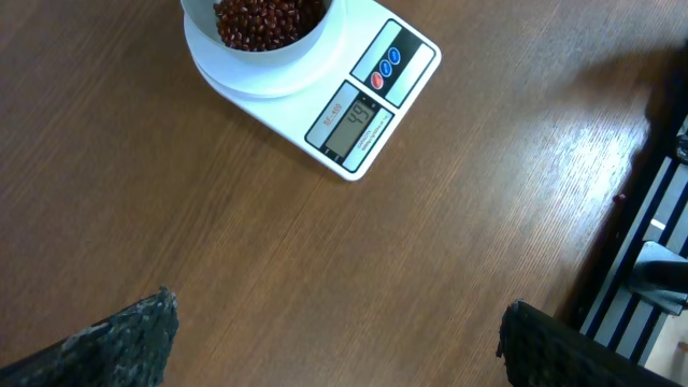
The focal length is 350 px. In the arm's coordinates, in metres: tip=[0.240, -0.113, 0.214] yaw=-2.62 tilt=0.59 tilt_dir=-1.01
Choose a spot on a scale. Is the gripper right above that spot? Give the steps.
Scale: pixel (333, 98)
Spot straight below the gripper: (350, 264)
Offset right in the image ≈ -0.015 m
Offset up in the image ≈ 0.148 m
Image right, in the arm's axes = (cos(yaw), sin(yaw)) = (cos(-2.62), sin(-2.62)) = (-0.867, -0.498)
Image up, in the arm's axes = (-sin(yaw), cos(yaw)) = (0.498, -0.867)
Move = offset right × image right + offset up × image up = -0.015 × (-0.867, -0.498) + 0.148 × (0.498, -0.867) = (0.087, -0.121) m
New position = tip + move = (0.240, -0.113) + (0.087, -0.121) = (0.327, -0.234) m
Length of the move = √(0.087² + (-0.121)²) = 0.149 m
Lined up (within 0.02 m)? 0.149 ≥ 0.02, so no
